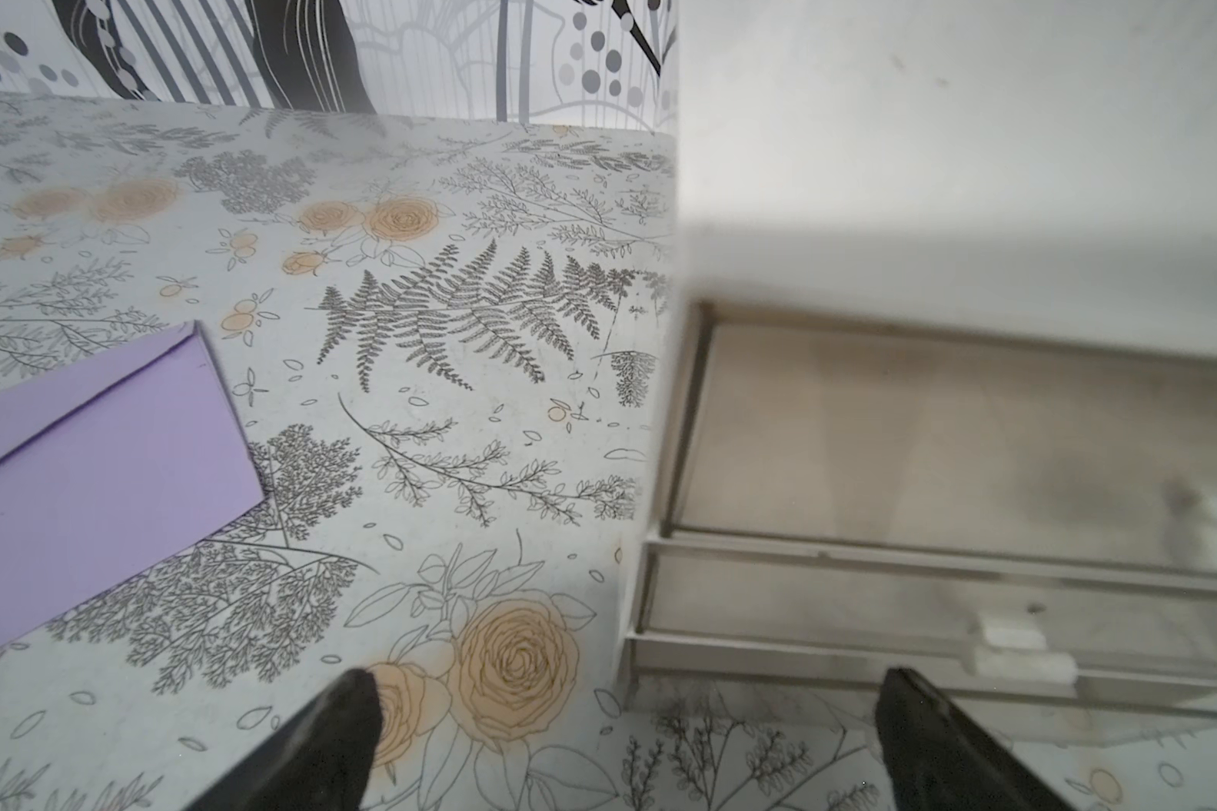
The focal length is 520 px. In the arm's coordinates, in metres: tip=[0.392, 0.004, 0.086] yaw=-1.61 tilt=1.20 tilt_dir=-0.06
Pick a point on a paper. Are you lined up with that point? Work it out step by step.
Paper: pixel (64, 481)
Where the gripper would land if it went straight down: (612, 771)
Offset right in the image ≈ -0.201 m
Offset up in the image ≈ 0.077 m
Image right, in the arm's axes = (cos(yaw), sin(yaw)) = (cos(-1.61), sin(-1.61)) = (-0.039, -0.999)
Image up, in the arm's axes = (-sin(yaw), cos(yaw)) = (0.999, -0.039)
Move = offset right · image right + offset up · image up = -0.201 · (-0.039, -0.999) + 0.077 · (0.999, -0.039) = (0.085, 0.198) m
Goal = tip + move = (0.392, 0.004) + (0.085, 0.198) = (0.477, 0.202) m
Distance to move = √(0.085² + 0.198²) = 0.215 m
Lined up (within 0.02 m)? 0.215 ≥ 0.02, so no
